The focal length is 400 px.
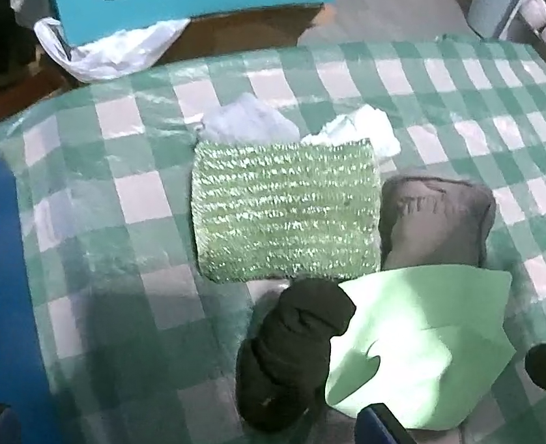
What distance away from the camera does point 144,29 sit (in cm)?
40.3

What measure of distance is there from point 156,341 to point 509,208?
0.31 m

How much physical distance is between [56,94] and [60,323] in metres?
0.50

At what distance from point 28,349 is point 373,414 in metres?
0.17

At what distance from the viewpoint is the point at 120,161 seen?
25.2cm

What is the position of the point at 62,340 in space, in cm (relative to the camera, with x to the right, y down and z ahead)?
(-11.6, 6.4, 19.3)

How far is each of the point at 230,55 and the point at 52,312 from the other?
0.23 metres

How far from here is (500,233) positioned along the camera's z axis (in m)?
0.30

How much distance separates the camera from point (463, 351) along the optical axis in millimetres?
186

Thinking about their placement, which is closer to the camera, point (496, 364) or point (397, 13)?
point (496, 364)

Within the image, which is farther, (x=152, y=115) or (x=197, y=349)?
(x=152, y=115)

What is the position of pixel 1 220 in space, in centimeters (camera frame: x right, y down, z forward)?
(-15.3, -0.6, 19.1)

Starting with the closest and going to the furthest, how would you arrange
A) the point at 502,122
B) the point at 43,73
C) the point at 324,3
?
the point at 502,122 < the point at 324,3 < the point at 43,73

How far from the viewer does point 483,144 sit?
0.34 meters

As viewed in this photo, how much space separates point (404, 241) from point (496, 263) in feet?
0.44

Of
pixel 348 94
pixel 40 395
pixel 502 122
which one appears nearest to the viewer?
pixel 40 395

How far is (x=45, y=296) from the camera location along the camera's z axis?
0.667 feet

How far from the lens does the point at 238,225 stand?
0.21 meters

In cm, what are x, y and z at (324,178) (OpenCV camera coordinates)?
(2.8, -2.4, 21.2)

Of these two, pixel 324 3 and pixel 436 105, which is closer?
pixel 436 105

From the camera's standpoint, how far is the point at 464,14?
3.949 feet

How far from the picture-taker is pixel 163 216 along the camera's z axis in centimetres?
24.2

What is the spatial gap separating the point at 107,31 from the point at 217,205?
0.30 metres
